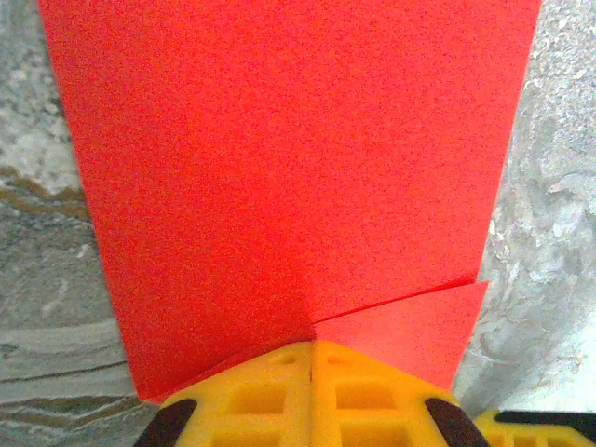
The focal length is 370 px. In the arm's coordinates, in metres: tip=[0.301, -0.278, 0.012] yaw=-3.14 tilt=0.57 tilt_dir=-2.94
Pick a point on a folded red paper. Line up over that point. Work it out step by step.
Folded red paper: pixel (279, 168)
Going straight down, the gripper lands at: (307, 361)
Error right in the image ≈ -0.007 m
Error up in the image ≈ 0.050 m
Image right, in the arm's axes = (cos(yaw), sin(yaw)) = (cos(-3.14), sin(-3.14)) = (-1.000, -0.002)
Image up, in the arm's axes = (-sin(yaw), cos(yaw)) = (0.002, -1.000)
Move = error right × image right + error up × image up = -0.007 × (-1.000, -0.002) + 0.050 × (0.002, -1.000) = (0.007, -0.050) m
New position = tip + move = (0.301, -0.278) + (0.007, -0.050) = (0.308, -0.328) m
Length of the move = √(0.007² + (-0.050)²) = 0.050 m
Lined up before the move (within 0.02 m)? 0.050 ≥ 0.02, so no
